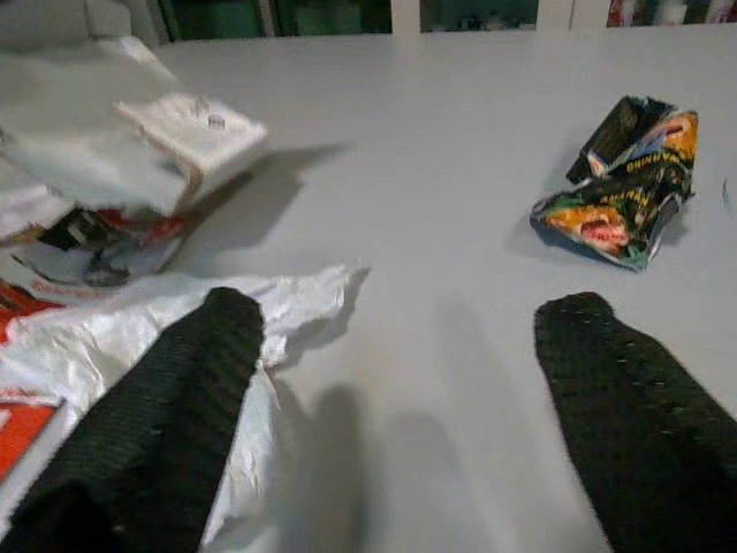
camera distance: the dark snack wrapper at (622, 196) less than the spot at (607, 430)?
No
Find the distance between the dark snack wrapper at (622, 196) and the white paper box at (189, 128). I need it in cm.
18.3
Estimate depth: the white paper box at (189, 128). I need it in cm.
20.7
Roughly how much farther back than the spot at (232, 358) is the spot at (523, 239) in cm?
10.9
Looking at this photo, is the spot at (220, 216) or the spot at (36, 416) farther from where the picture was taken?
spot at (220, 216)
I want to know how far the spot at (40, 192) is from the camera. I need it in cm.
23.5
distance camera the spot at (375, 176)
I need it in cm.
25.3
What's the distance between the spot at (375, 176) and the spot at (607, 430) in cm?
20.0
